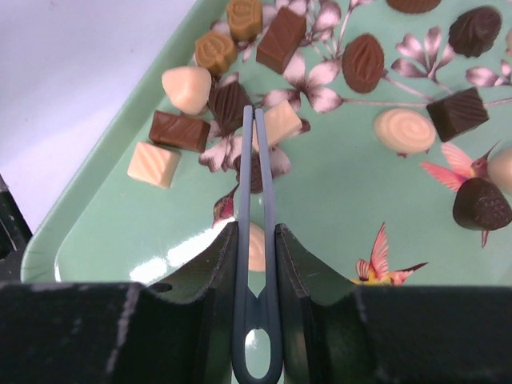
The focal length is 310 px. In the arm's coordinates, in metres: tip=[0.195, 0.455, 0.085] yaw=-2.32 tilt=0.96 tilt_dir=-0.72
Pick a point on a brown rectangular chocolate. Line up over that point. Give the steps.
Brown rectangular chocolate: at (280, 43)
Spot straight below the gripper: (261, 225)
Gap right in the picture ~ 0.014 m
Gap up in the picture ~ 0.113 m
Picture right, in the arm's axes = (cos(yaw), sin(yaw)) = (cos(-2.32), sin(-2.32)) = (-0.681, -0.732)
Picture up, in the arm's axes = (-sin(yaw), cos(yaw)) = (0.732, -0.681)
Move = gap right * picture right + gap up * picture up = 0.014 * (-0.681, -0.732) + 0.113 * (0.732, -0.681) = (0.073, -0.087) m
Goal = tip + move = (0.195, 0.455) + (0.073, -0.087) = (0.268, 0.368) m
Distance to move = sqrt(0.073**2 + (-0.087)**2) = 0.114 m
Lined up before the move (within 0.02 m)? 0.114 >= 0.02, so no
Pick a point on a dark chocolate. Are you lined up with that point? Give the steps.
Dark chocolate: at (458, 114)
Spot straight below the gripper: (261, 225)
Gap right in the picture ~ 0.122 m
Gap up in the picture ~ 0.067 m
Picture right, in the arm's axes = (cos(yaw), sin(yaw)) = (cos(-2.32), sin(-2.32)) = (-0.681, -0.732)
Picture up, in the arm's axes = (-sin(yaw), cos(yaw)) = (0.732, -0.681)
Move = gap right * picture right + gap up * picture up = 0.122 * (-0.681, -0.732) + 0.067 * (0.732, -0.681) = (-0.034, -0.135) m
Goal = tip + move = (0.195, 0.455) + (-0.034, -0.135) = (0.161, 0.320) m
Distance to move = sqrt((-0.034)**2 + (-0.135)**2) = 0.139 m
Lined up (within 0.02 m)? 0.139 >= 0.02, so no
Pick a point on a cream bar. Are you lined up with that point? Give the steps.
Cream bar: at (154, 164)
Spot straight below the gripper: (261, 225)
Gap right in the picture ~ -0.067 m
Gap up in the picture ~ 0.039 m
Picture right, in the arm's axes = (cos(yaw), sin(yaw)) = (cos(-2.32), sin(-2.32)) = (-0.681, -0.732)
Picture up, in the arm's axes = (-sin(yaw), cos(yaw)) = (0.732, -0.681)
Move = gap right * picture right + gap up * picture up = -0.067 * (-0.681, -0.732) + 0.039 * (0.732, -0.681) = (0.074, 0.022) m
Goal = tip + move = (0.195, 0.455) + (0.074, 0.022) = (0.269, 0.477) m
Distance to move = sqrt(0.074**2 + 0.022**2) = 0.077 m
Lined up (within 0.02 m)? 0.077 >= 0.02, so no
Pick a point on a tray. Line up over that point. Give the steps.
Tray: at (114, 227)
Spot straight below the gripper: (261, 225)
Gap right in the picture ~ -0.100 m
Gap up in the picture ~ -0.001 m
Picture right, in the arm's axes = (cos(yaw), sin(yaw)) = (cos(-2.32), sin(-2.32)) = (-0.681, -0.732)
Picture up, in the arm's axes = (-sin(yaw), cos(yaw)) = (0.732, -0.681)
Move = gap right * picture right + gap up * picture up = -0.100 * (-0.681, -0.732) + (-0.001) * (0.732, -0.681) = (0.067, 0.074) m
Goal = tip + move = (0.195, 0.455) + (0.067, 0.074) = (0.262, 0.529) m
Distance to move = sqrt(0.067**2 + 0.074**2) = 0.100 m
Lined up before the move (within 0.02 m)? 0.100 >= 0.02, so no
